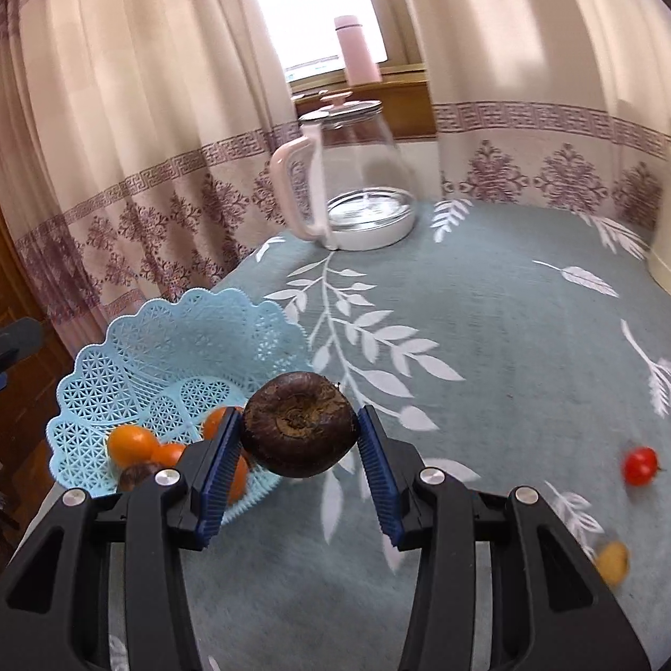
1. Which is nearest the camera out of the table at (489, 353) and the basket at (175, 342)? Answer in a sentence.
Comparing how far the table at (489, 353) and the basket at (175, 342) are from the camera, the nearer is the table.
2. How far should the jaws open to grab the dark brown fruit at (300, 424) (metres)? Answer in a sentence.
A grasp on the dark brown fruit at (300, 424) requires a jaw opening of about 0.040 metres.
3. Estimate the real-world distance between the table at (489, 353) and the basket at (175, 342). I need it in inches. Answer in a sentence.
Going straight from the table at (489, 353) to the basket at (175, 342) covers 10.9 inches.
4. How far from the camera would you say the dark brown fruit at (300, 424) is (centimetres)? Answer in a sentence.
From where the picture was taken, the dark brown fruit at (300, 424) is about 10.7 centimetres away.
